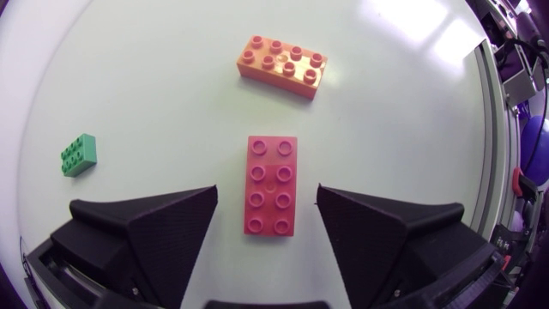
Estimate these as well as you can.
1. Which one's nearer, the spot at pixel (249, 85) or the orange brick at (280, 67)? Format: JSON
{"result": "orange brick at (280, 67)"}
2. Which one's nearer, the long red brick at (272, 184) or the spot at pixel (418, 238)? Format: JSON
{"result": "spot at pixel (418, 238)"}
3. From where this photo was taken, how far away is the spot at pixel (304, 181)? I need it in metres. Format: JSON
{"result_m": 0.134}
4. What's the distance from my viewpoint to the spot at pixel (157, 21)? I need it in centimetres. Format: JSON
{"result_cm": 18.6}
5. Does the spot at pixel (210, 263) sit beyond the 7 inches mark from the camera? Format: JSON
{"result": false}
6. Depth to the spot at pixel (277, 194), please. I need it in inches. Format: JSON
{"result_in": 4.5}
